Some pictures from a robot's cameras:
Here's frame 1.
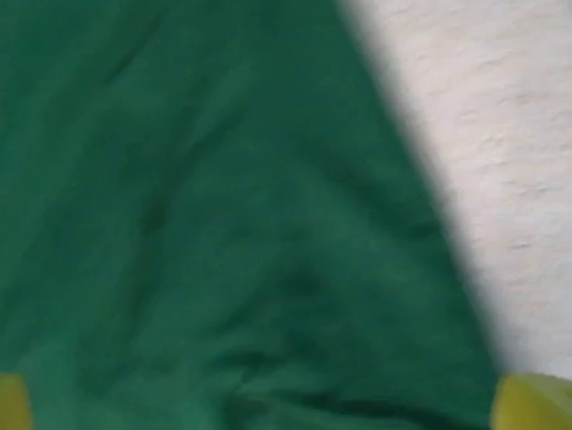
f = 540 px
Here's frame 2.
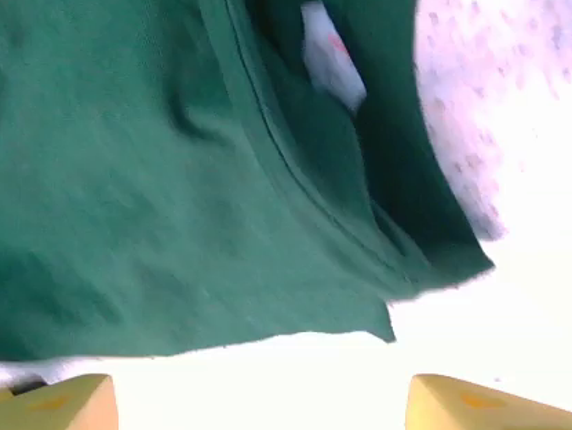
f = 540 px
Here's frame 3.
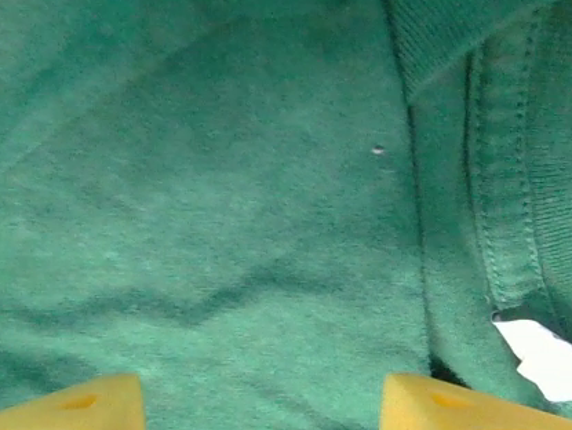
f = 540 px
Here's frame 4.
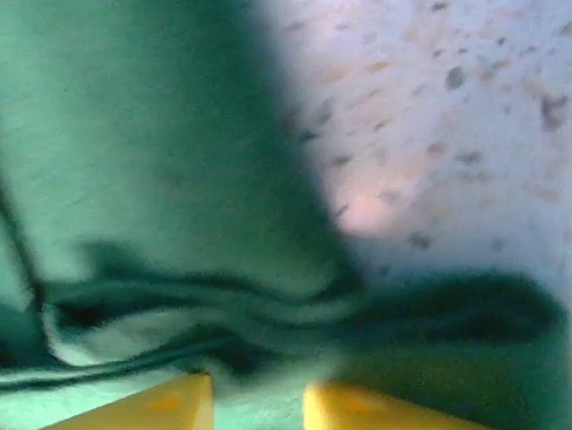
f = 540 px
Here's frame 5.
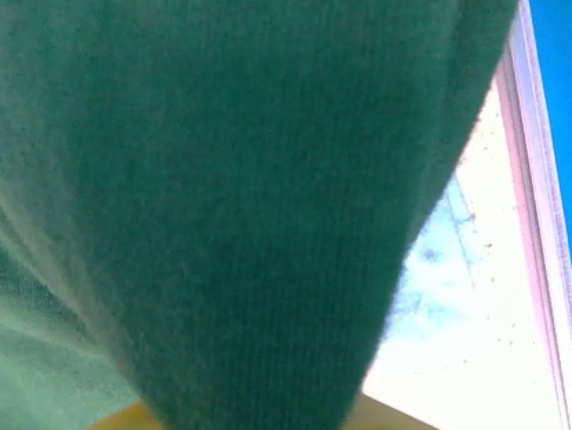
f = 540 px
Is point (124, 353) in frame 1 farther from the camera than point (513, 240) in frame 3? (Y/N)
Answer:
Y
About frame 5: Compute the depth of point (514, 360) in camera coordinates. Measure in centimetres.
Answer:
28.4 centimeters
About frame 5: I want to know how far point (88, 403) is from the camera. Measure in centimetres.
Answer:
19.4 centimeters
